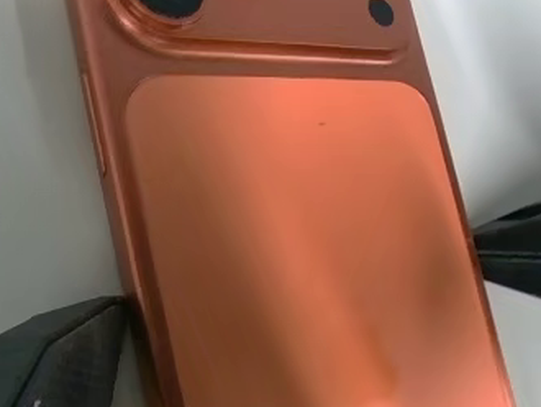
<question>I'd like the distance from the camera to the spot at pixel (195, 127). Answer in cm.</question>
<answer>10.1 centimetres</answer>
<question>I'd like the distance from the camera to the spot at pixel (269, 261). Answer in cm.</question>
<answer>10.1 centimetres</answer>
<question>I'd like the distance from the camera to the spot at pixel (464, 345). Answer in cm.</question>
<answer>12.0 centimetres</answer>
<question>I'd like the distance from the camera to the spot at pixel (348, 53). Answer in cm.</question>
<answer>12.3 centimetres</answer>
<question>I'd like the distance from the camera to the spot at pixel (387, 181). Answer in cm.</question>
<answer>12.0 centimetres</answer>
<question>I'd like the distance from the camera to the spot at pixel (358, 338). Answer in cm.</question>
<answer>10.6 centimetres</answer>
